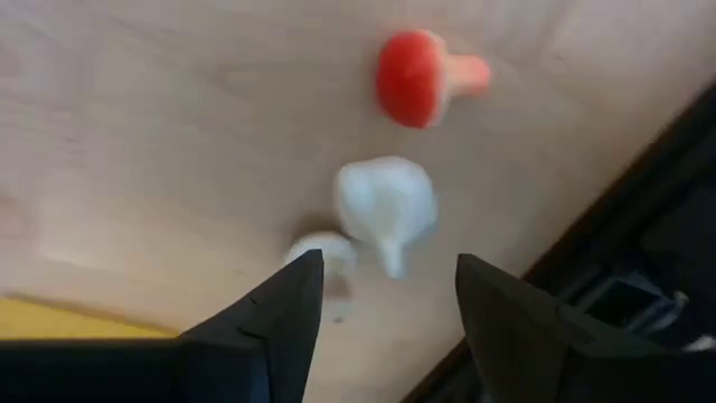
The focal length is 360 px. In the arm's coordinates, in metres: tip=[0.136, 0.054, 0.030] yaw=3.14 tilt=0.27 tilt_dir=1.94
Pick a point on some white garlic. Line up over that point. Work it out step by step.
White garlic: at (385, 207)
Where the gripper would land: (389, 239)
Error right in the picture ≈ -0.001 m
Error up in the picture ≈ 0.010 m
Picture right, in the arm's axes = (cos(yaw), sin(yaw)) = (cos(3.14), sin(3.14)) = (-1.000, 0.002)
Picture up, in the arm's axes = (-sin(yaw), cos(yaw)) = (-0.002, -1.000)
Move = error right × picture right + error up × picture up = -0.001 × (-1.000, 0.002) + 0.010 × (-0.002, -1.000) = (0.001, -0.010) m
New position = tip + move = (0.136, 0.054) + (0.001, -0.010) = (0.137, 0.044) m
Distance to move = √(0.001² + (-0.010)²) = 0.010 m
Lined up before the move (within 0.02 m)? 0.010 < 0.02, so yes
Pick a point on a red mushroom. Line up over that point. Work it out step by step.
Red mushroom: at (420, 76)
Where the gripper would land: (389, 239)
Error right in the picture ≈ 0.008 m
Error up in the picture ≈ 0.050 m
Picture right, in the arm's axes = (cos(yaw), sin(yaw)) = (cos(3.14), sin(3.14)) = (-1.000, 0.002)
Picture up, in the arm's axes = (-sin(yaw), cos(yaw)) = (-0.002, -1.000)
Move = error right × picture right + error up × picture up = 0.008 × (-1.000, 0.002) + 0.050 × (-0.002, -1.000) = (-0.008, -0.050) m
New position = tip + move = (0.136, 0.054) + (-0.008, -0.050) = (0.128, 0.004) m
Distance to move = √((-0.008)² + (-0.050)²) = 0.051 m
Lined up before the move (within 0.02 m)? 0.051 ≥ 0.02, so no
